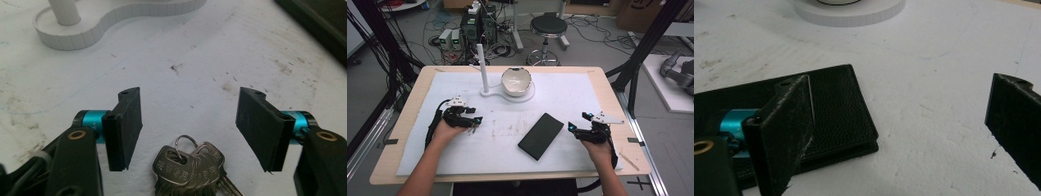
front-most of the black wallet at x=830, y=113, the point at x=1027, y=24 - The black wallet at x=830, y=113.
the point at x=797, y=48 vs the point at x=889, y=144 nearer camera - The point at x=889, y=144.
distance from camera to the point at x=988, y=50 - 10 inches.
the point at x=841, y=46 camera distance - 11 inches.
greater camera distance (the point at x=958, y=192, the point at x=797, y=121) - The point at x=958, y=192.
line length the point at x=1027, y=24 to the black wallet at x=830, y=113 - 11 inches.
